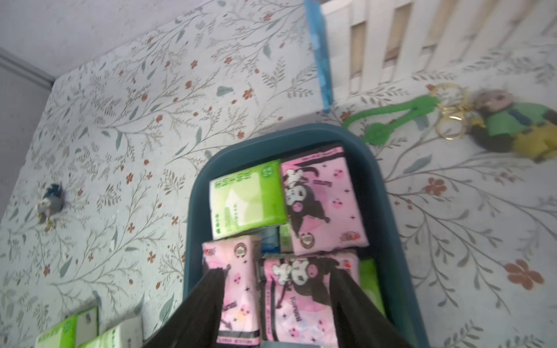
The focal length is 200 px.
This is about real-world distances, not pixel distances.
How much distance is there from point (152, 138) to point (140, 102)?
9.5cm

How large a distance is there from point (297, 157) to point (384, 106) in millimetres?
120

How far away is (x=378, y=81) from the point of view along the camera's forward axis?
8.31 inches

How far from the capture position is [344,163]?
146 mm

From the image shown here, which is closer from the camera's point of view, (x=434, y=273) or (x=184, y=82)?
(x=434, y=273)

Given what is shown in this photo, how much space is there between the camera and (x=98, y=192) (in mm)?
341

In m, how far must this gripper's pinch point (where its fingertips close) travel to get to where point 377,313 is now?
0.045

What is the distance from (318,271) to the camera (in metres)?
0.135

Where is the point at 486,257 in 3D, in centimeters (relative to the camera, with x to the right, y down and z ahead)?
(16.4, 6.4, 15.1)

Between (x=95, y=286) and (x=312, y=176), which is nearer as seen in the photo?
(x=312, y=176)

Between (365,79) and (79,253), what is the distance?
0.478 metres

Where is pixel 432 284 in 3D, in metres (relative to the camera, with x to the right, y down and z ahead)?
(0.127, 0.087, 0.158)

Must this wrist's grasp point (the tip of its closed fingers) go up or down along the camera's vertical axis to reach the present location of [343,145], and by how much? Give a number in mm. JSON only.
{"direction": "up", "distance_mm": 69}

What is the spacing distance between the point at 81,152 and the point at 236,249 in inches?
17.62

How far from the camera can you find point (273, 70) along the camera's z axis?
0.280 m

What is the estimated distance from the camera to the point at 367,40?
0.165 m

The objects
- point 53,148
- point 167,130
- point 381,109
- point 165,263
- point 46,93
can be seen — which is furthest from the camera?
point 46,93

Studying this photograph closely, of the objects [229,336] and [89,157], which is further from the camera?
[89,157]

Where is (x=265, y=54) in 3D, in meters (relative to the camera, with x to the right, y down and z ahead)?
(-0.015, -0.162, 0.294)

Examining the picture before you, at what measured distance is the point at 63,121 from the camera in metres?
0.463

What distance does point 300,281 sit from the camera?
13.6 cm

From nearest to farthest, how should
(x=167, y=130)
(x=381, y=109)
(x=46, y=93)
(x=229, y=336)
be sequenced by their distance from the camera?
(x=229, y=336) < (x=381, y=109) < (x=167, y=130) < (x=46, y=93)

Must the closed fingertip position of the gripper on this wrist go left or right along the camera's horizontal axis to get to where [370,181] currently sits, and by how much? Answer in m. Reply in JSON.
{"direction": "right", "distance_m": 0.067}

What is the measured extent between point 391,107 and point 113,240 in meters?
0.413

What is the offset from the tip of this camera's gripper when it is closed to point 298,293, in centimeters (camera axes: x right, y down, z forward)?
(1.6, 2.8, 3.9)

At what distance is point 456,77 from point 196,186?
0.275 m

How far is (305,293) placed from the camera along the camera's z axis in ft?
0.436
